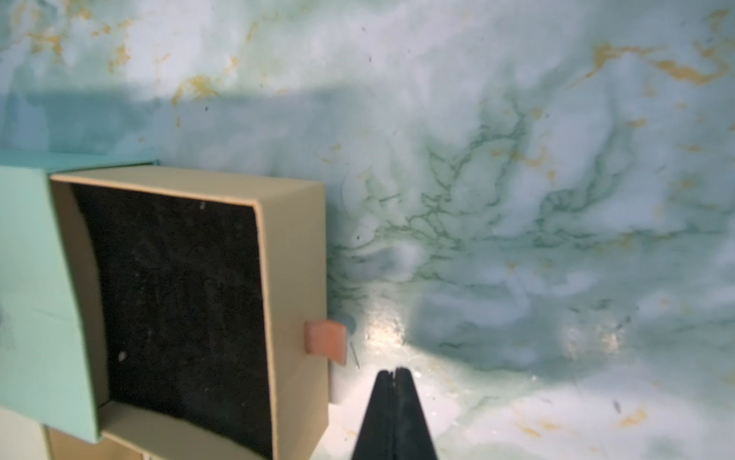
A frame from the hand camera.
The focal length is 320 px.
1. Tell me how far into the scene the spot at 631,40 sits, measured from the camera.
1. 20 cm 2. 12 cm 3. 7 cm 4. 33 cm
3. 7 cm
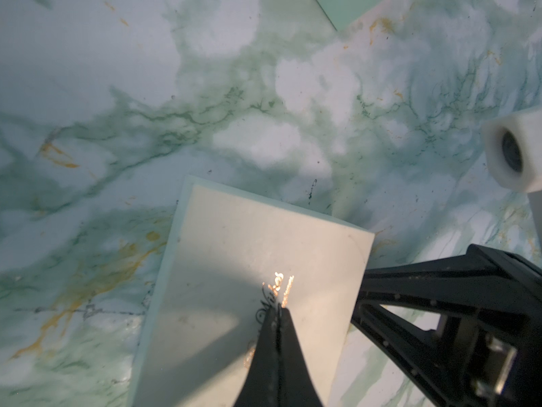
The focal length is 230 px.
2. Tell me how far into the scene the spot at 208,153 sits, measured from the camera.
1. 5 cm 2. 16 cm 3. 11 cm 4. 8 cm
3. 11 cm
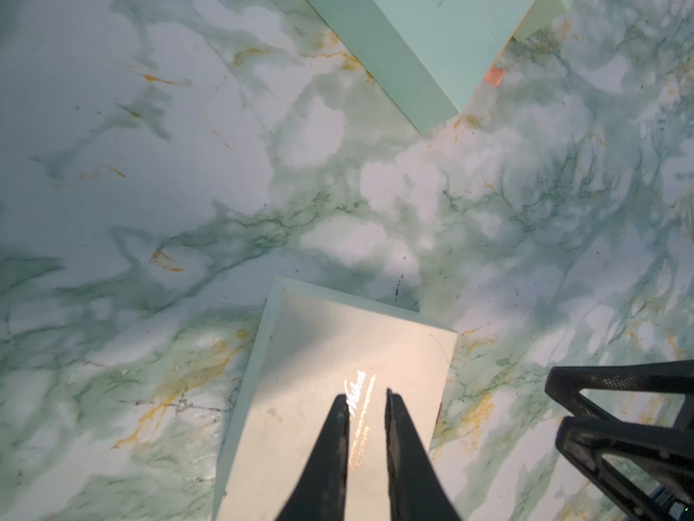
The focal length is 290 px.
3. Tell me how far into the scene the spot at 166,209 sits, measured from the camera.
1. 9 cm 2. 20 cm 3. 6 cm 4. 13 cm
4. 13 cm
